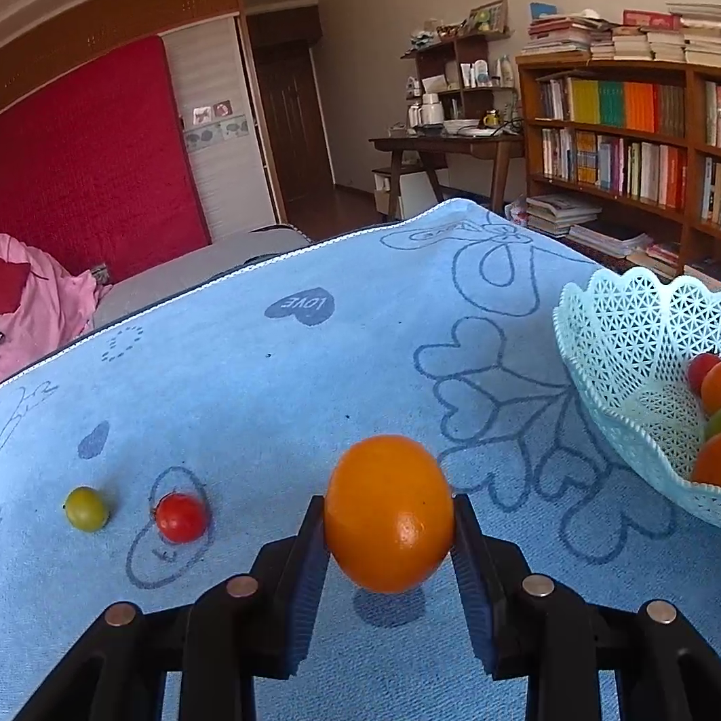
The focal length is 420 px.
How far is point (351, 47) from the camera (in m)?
2.963
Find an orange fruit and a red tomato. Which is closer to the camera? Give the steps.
Orange fruit: at (387, 498), depth ≈ 10.1 cm
Red tomato: at (180, 514), depth ≈ 18.7 cm
Comparison: 10.1 < 18.7
Closer: orange fruit
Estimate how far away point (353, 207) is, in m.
3.771
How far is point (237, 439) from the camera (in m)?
0.248
